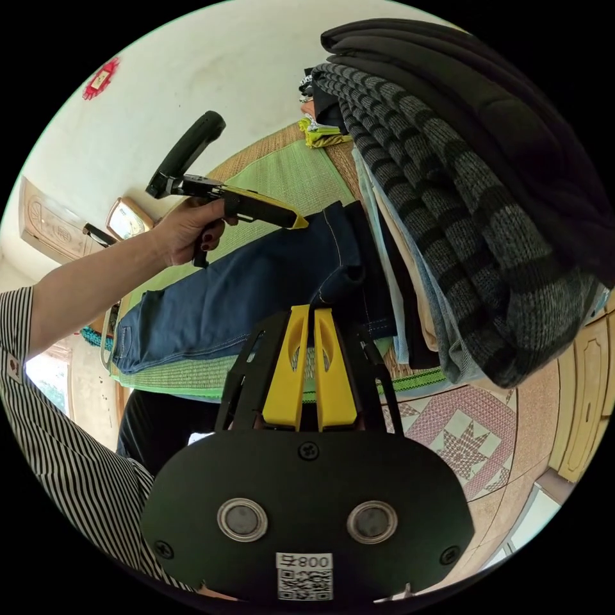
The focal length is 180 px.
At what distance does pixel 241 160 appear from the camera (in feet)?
1.791

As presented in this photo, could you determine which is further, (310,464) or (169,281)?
(169,281)

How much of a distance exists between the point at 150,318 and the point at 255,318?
1.528 ft

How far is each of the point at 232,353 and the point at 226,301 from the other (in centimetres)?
9.5

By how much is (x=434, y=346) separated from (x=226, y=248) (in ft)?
1.354

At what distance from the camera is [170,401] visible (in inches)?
18.35

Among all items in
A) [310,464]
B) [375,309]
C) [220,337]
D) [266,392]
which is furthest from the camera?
[220,337]

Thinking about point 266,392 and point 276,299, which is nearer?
point 266,392

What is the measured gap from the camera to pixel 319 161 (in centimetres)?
35.5

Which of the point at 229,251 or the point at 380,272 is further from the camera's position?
the point at 229,251

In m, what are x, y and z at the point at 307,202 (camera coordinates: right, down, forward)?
(-0.006, -0.219, 0.321)

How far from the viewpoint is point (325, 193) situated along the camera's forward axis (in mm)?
313

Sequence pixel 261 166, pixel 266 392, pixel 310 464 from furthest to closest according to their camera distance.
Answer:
pixel 261 166 → pixel 266 392 → pixel 310 464

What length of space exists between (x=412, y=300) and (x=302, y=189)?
33.0cm

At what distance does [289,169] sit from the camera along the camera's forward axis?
387 mm

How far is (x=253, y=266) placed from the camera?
29.4 cm

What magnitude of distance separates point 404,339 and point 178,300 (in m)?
0.496

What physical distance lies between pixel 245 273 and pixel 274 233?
8.6 cm

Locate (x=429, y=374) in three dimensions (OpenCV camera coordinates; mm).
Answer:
(145, 76, 185)

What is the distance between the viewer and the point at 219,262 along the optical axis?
344mm

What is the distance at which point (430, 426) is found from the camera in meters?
0.629

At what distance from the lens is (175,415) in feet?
1.507

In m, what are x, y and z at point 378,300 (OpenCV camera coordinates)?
(0.080, -0.014, 0.205)
